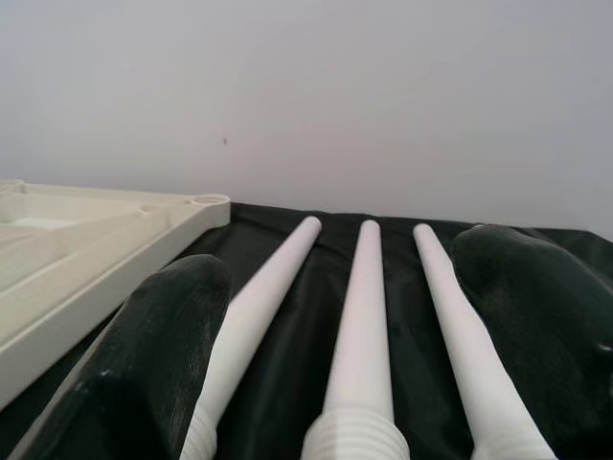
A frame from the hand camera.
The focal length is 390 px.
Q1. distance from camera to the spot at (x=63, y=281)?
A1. 310 millimeters

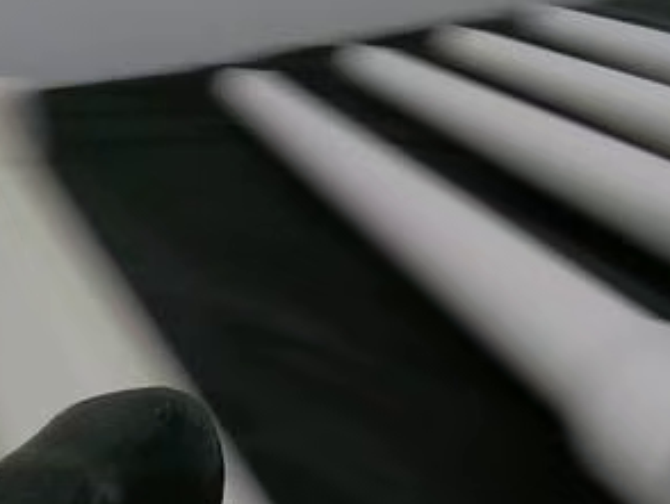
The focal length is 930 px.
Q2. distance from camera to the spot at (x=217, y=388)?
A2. 296 millimeters

